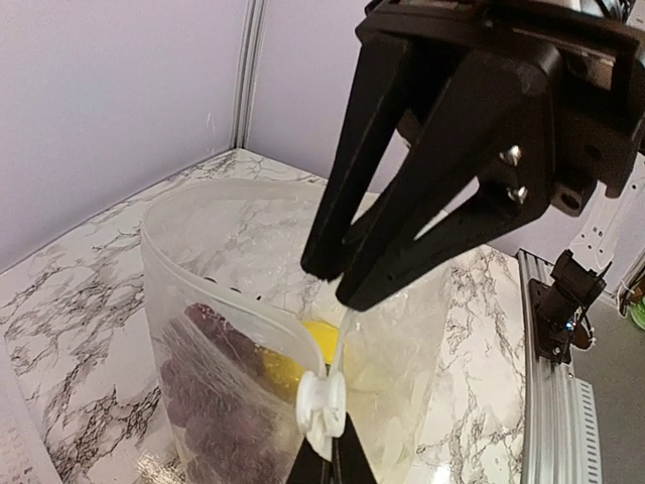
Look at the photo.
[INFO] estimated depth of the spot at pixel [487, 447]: 12.0 inches.
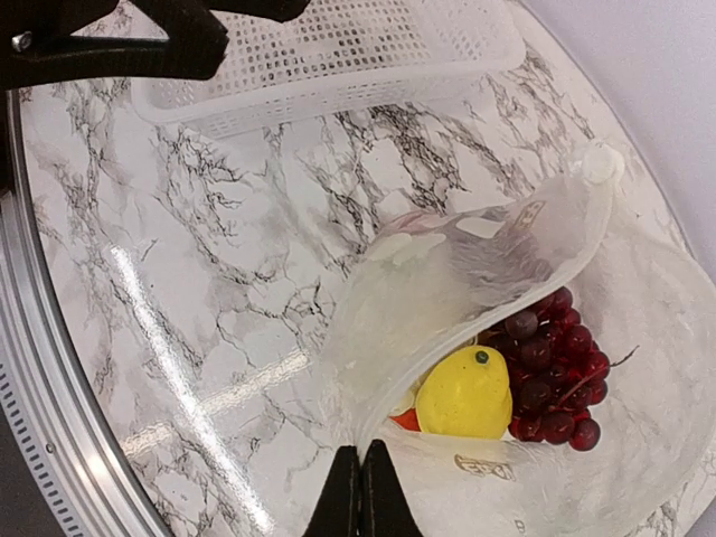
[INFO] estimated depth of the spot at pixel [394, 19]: 16.1 inches.
